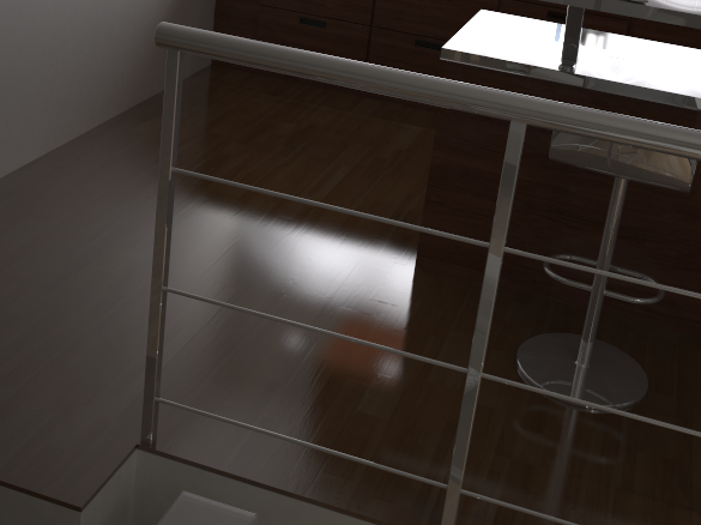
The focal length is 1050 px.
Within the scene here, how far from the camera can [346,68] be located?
6.92 ft

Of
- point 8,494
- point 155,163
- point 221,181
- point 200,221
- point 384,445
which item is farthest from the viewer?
point 155,163

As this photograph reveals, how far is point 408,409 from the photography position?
292cm

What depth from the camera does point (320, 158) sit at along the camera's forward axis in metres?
4.48

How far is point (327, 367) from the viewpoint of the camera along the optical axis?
10.0 feet

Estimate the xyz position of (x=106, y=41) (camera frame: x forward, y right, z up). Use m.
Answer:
(4.38, -1.04, 0.93)

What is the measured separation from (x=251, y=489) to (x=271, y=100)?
2836 mm

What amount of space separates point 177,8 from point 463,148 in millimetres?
2105

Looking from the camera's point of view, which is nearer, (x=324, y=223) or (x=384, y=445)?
(x=384, y=445)

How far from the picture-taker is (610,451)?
286 centimetres

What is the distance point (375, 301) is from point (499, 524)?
1.03 m

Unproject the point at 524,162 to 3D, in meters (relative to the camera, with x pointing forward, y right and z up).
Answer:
(3.41, 0.57, 0.33)

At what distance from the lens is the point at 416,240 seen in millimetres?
3871

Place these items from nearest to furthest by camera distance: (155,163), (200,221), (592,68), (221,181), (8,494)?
1. (221,181)
2. (8,494)
3. (592,68)
4. (200,221)
5. (155,163)

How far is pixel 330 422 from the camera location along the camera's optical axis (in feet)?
9.28

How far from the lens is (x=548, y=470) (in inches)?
109

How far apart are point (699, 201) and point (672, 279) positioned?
28 cm

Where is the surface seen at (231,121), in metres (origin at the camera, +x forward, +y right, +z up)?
(4.77, -0.54, 0.64)

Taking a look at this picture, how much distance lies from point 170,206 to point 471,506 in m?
1.00

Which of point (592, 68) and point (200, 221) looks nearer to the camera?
point (592, 68)

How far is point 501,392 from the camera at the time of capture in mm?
3048

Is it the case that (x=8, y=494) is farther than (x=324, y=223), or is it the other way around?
(x=324, y=223)

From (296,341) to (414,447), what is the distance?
1.82ft
